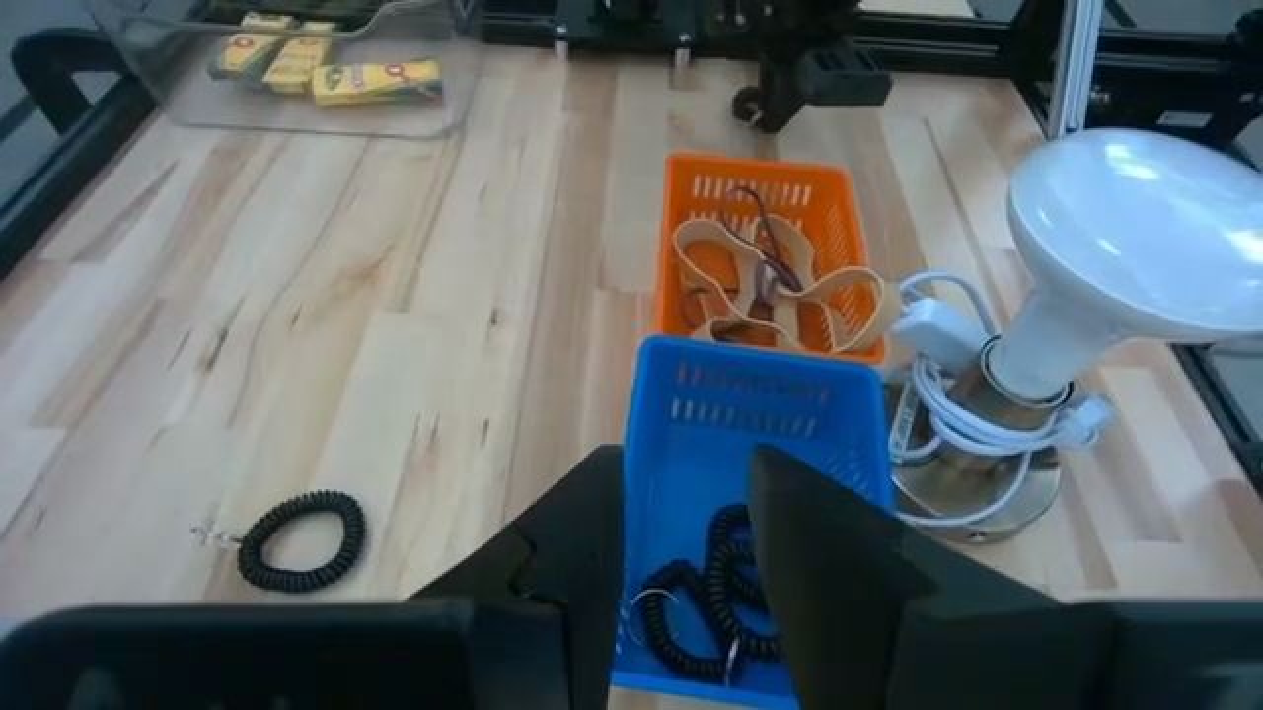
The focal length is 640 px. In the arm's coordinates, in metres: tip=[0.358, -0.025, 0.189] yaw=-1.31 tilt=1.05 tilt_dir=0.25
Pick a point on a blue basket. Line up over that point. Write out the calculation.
Blue basket: pixel (725, 397)
Going straight down, the gripper lands at: (655, 684)
Error right in the image ≈ 0.039 m
Error up in the image ≈ 0.140 m
Image right, in the arm's axes = (cos(yaw), sin(yaw)) = (cos(-1.31), sin(-1.31)) = (0.258, -0.966)
Image up, in the arm's axes = (-sin(yaw), cos(yaw)) = (0.966, 0.258)
Move = error right × image right + error up × image up = 0.039 × (0.258, -0.966) + 0.140 × (0.966, 0.258) = (0.145, -0.002) m
New position = tip + move = (0.358, -0.025) + (0.145, -0.002) = (0.503, -0.027) m
Length of the move = √(0.145² + (-0.002)²) = 0.145 m
Lined up already (within 0.02 m)? 0.145 ≥ 0.02, so no
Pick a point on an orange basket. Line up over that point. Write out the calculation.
Orange basket: pixel (804, 190)
Going straight down, the gripper lands at: (655, 684)
Error right in the image ≈ 0.100 m
Error up in the image ≈ 0.289 m
Image right, in the arm's axes = (cos(yaw), sin(yaw)) = (cos(-1.31), sin(-1.31)) = (0.258, -0.966)
Image up, in the arm's axes = (-sin(yaw), cos(yaw)) = (0.966, 0.258)
Move = error right × image right + error up × image up = 0.100 × (0.258, -0.966) + 0.289 × (0.966, 0.258) = (0.305, -0.022) m
New position = tip + move = (0.358, -0.025) + (0.305, -0.022) = (0.663, -0.047) m
Length of the move = √(0.305² + (-0.022)²) = 0.306 m
Lined up already (within 0.02 m)? 0.306 ≥ 0.02, so no
